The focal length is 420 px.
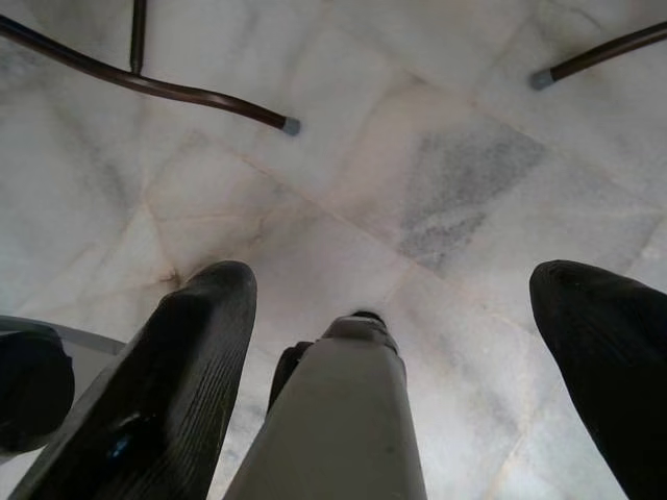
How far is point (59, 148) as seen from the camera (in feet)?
2.48

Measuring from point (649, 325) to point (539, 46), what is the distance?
2.330 feet

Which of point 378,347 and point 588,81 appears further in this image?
point 588,81

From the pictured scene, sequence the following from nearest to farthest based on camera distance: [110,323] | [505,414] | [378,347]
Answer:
[378,347], [505,414], [110,323]

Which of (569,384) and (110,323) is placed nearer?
(569,384)

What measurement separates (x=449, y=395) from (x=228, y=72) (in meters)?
0.62

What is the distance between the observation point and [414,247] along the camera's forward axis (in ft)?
2.07

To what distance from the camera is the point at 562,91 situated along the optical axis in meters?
0.63

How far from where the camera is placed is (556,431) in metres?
0.58

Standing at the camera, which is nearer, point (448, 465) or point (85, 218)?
point (448, 465)

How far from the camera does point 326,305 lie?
63.5 cm

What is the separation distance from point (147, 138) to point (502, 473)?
75.5 centimetres

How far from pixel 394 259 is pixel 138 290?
41.1 cm

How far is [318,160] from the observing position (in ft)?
2.18

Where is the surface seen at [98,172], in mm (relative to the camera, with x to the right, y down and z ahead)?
(-408, -127, 724)

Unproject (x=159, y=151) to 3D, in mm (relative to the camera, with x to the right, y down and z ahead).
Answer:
(-292, -158, 703)

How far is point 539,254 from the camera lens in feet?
1.99

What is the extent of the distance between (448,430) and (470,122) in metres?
0.46

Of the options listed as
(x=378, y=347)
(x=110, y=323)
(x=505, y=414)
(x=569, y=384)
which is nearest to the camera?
(x=569, y=384)

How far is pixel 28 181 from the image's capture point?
29.95 inches

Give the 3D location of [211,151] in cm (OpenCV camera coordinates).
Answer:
(-20.2, -15.4, 68.7)

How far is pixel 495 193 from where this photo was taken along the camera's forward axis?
2.053 feet
